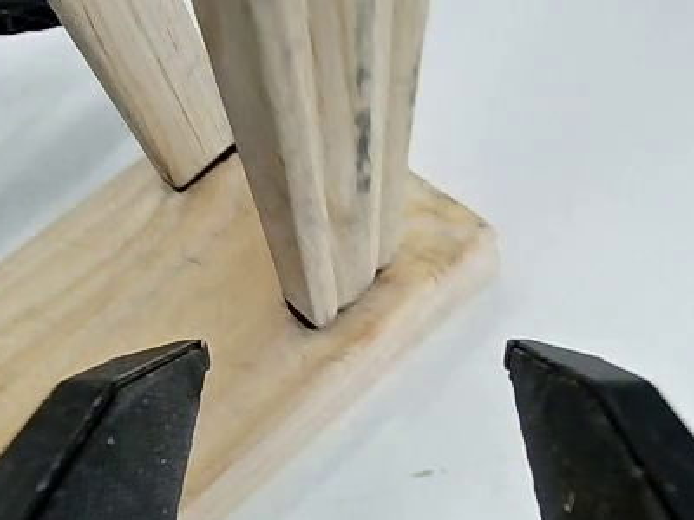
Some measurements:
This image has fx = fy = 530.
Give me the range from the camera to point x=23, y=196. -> 28.0cm
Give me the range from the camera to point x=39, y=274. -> 23.8cm
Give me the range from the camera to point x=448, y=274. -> 18.5cm
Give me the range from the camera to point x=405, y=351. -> 18.6cm
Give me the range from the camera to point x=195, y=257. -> 21.9cm
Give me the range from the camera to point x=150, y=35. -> 20.2cm
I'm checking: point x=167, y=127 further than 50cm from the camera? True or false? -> False
